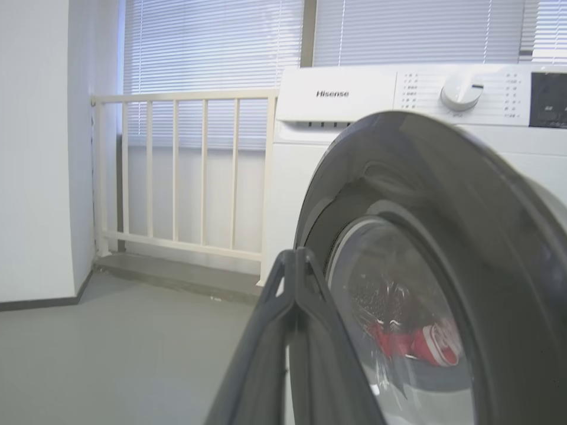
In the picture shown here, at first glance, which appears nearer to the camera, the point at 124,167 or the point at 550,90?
the point at 550,90

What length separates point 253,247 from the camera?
1359 millimetres

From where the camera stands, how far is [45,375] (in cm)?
85.7

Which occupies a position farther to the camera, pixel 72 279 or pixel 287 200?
pixel 72 279

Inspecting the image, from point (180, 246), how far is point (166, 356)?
23.33 inches

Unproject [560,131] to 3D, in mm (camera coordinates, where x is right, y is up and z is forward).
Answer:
(373, 109, 350)

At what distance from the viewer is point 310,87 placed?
472mm

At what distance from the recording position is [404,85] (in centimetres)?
42.3

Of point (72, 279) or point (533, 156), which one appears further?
point (72, 279)

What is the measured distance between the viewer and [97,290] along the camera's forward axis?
1.436m

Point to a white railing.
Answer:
[179, 96]

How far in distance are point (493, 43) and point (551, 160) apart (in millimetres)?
981

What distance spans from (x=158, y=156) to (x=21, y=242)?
644 millimetres

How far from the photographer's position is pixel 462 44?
101.1 cm

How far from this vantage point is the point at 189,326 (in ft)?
3.824

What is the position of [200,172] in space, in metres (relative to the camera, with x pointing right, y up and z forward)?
(-0.388, 0.189, 1.377)

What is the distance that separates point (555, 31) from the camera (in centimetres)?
95.9

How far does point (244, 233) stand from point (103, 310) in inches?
26.27
